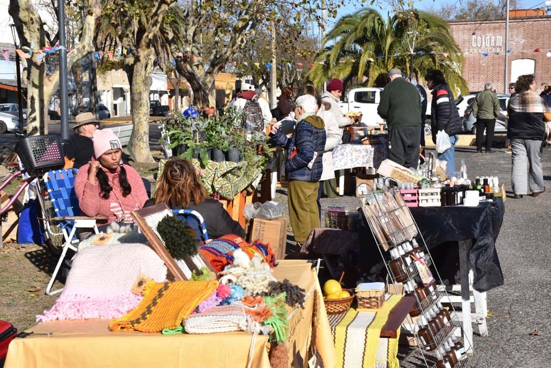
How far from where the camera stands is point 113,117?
64625 mm

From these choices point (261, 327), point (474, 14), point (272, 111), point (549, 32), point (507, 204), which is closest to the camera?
point (261, 327)

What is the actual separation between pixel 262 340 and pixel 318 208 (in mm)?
4985

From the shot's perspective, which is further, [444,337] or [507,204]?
[507,204]

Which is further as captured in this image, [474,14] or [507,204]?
[474,14]

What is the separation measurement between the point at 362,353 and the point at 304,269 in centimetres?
62

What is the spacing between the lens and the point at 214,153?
7.97 metres

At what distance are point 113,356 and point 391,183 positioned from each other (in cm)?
361

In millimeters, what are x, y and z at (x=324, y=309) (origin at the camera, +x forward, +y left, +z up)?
(4238, -293, -751)

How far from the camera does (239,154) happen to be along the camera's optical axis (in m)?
8.08

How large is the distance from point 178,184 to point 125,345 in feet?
8.25

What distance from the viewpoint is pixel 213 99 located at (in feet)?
74.2

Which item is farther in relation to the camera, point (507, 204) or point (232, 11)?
point (232, 11)

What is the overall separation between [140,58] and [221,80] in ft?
145

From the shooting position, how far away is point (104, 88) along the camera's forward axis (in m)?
68.4

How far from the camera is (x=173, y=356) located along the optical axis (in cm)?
300

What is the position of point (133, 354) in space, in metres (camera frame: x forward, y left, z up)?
(3.02, 0.61, -0.73)

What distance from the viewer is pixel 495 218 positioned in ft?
18.4

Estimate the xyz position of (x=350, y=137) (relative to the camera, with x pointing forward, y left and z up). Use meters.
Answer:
(13.24, -1.41, 0.86)

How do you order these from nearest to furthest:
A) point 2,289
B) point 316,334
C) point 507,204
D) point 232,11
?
point 316,334
point 2,289
point 507,204
point 232,11

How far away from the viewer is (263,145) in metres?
8.52

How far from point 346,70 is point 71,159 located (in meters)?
27.9

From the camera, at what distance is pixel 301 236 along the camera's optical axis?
24.6ft
